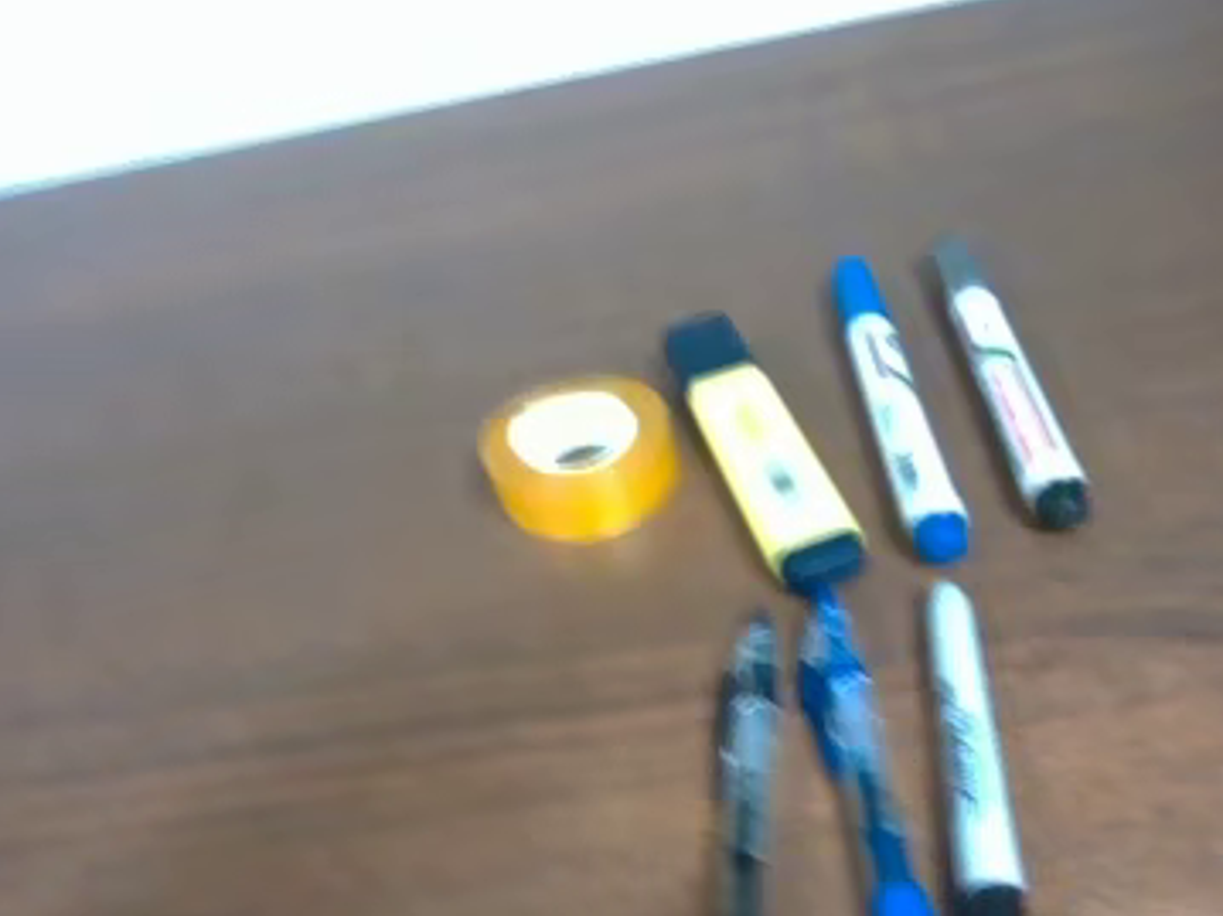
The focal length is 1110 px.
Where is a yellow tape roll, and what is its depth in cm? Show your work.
Position in the image: (580, 440)
Endpoints: (493, 481), (672, 441)
Size in the image = sqrt((672 - 493)**2 + (481 - 441)**2) = 183 px
Physical size ~ 5.4 cm
Distance = focal length * physical size / size in the image = 1110 * 5.4 / 183 = 32.8 cm
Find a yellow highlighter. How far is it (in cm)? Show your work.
Position in the image: (785, 492)
Endpoints: (723, 475), (799, 429)
Size in the image = sqrt((799 - 723)**2 + (475 - 429)**2) = 89 px
Physical size ~ 2.6 cm
Distance = focal length * physical size / size in the image = 1110 * 2.6 / 89 = 32.4 cm
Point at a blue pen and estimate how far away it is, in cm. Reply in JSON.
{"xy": [836, 682], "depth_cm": 26.6}
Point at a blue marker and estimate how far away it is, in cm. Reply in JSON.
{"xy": [928, 498], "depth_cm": 29.5}
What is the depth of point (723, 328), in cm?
35.7
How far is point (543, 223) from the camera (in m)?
0.458
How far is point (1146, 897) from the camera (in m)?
0.227
